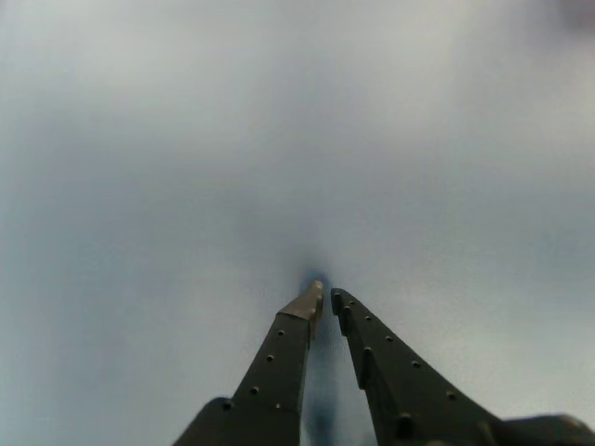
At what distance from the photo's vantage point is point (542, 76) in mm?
140

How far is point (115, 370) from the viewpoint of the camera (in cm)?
13.9

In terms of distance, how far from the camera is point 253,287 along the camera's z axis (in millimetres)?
138

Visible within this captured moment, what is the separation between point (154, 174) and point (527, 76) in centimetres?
24.8

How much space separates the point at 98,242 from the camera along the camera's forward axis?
0.488 ft

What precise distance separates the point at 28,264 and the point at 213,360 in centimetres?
14.2

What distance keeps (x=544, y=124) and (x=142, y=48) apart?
272mm

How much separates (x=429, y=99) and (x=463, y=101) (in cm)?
2.1

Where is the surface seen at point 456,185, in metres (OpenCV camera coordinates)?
(0.099, -0.022, 0.137)

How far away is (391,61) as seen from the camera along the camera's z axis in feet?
0.489

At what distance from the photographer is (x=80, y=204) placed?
6.00 inches

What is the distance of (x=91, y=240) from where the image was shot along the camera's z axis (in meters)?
0.149

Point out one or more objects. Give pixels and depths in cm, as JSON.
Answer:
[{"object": "bare grey table", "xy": [138, 186], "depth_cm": 15.1}]

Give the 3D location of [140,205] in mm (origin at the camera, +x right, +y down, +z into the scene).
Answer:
(-98, -11, 149)

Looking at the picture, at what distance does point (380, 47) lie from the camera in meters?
0.151
